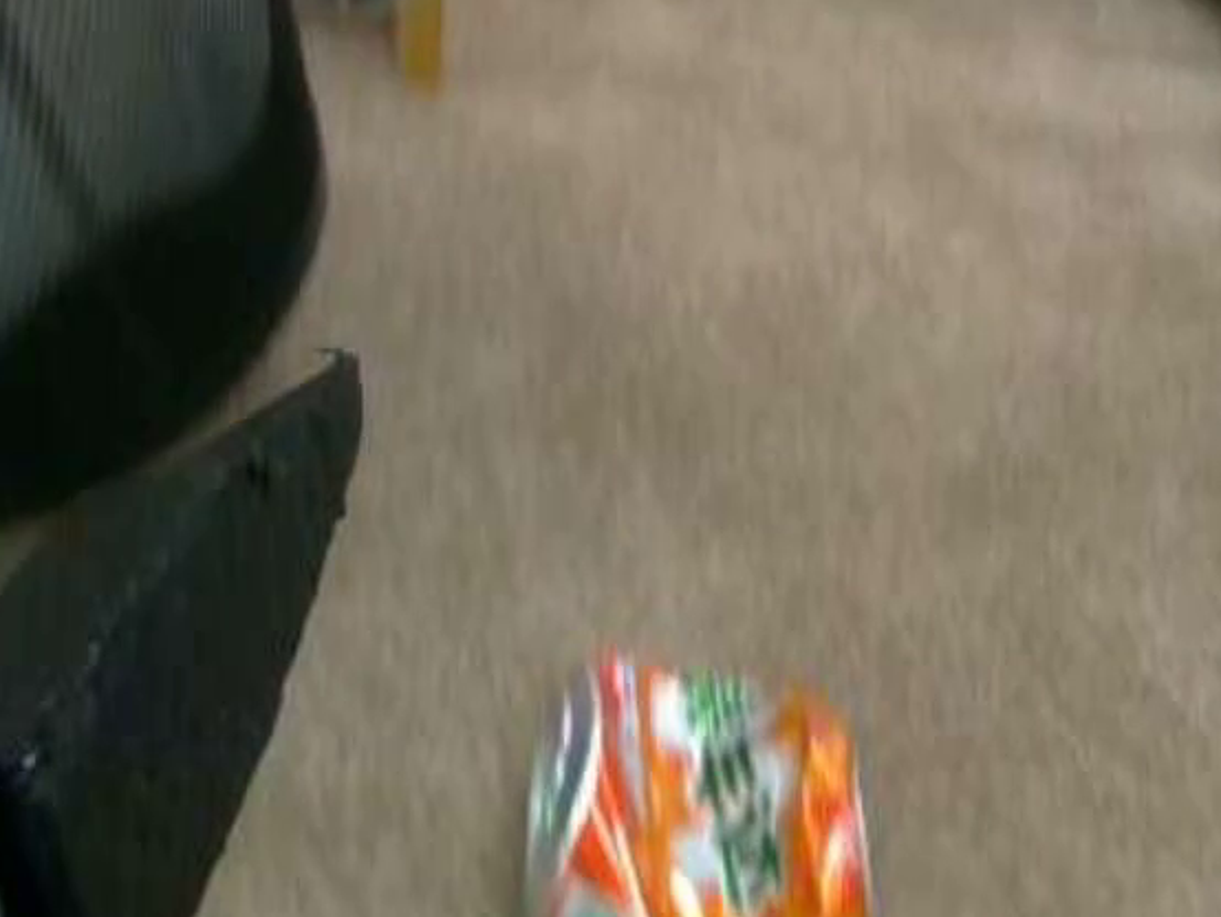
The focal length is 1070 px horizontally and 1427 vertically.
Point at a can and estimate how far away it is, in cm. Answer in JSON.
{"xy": [701, 843], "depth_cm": 32.0}
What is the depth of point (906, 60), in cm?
83.5
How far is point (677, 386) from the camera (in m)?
0.506
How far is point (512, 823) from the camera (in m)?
0.343
